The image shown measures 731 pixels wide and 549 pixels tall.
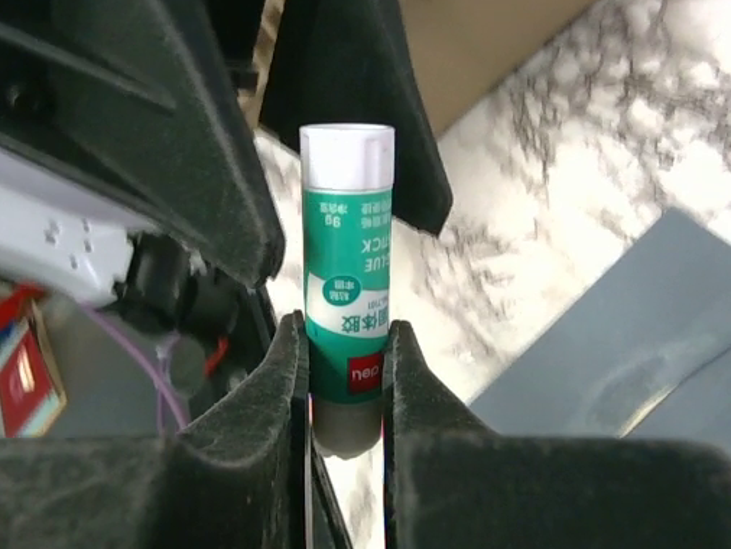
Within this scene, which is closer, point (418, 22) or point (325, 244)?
point (325, 244)

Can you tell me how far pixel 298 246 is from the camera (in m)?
0.60

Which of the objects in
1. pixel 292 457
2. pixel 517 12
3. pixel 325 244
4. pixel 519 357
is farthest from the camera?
pixel 517 12

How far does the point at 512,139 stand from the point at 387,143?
401mm

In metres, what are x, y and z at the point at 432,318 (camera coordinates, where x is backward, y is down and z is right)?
(-0.465, 0.036, 0.055)

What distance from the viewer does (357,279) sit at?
11.6 centimetres

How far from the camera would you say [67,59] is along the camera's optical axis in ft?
0.38

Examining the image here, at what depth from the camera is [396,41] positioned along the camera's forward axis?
0.15 m

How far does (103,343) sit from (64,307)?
6.86 inches

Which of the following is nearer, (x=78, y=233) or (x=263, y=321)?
(x=78, y=233)

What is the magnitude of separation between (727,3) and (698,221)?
181mm

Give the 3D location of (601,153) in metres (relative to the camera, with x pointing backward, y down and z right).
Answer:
(-0.424, -0.092, 0.181)

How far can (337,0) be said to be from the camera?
0.16 metres

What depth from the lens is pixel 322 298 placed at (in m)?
0.12

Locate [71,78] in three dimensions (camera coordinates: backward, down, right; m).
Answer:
(-0.122, -0.042, -0.064)

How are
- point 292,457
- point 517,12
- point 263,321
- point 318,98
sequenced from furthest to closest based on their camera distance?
point 263,321 > point 517,12 > point 318,98 > point 292,457

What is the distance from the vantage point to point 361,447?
0.13 m

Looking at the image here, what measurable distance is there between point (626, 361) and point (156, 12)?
34.5cm

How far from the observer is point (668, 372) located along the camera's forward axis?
341mm

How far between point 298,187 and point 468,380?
321 millimetres

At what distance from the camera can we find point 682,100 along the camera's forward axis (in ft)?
1.31

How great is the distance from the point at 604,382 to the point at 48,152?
342 millimetres

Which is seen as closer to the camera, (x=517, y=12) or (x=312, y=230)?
(x=312, y=230)
